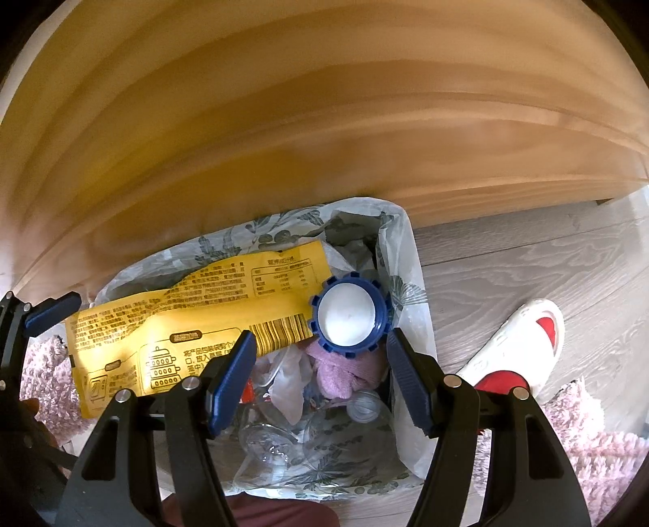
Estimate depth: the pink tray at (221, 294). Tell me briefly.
I can't answer that: there isn't a pink tray in the photo.
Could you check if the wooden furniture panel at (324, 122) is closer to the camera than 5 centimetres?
No.
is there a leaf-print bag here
Yes.
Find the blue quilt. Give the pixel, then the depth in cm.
No blue quilt in view, so I can't say.
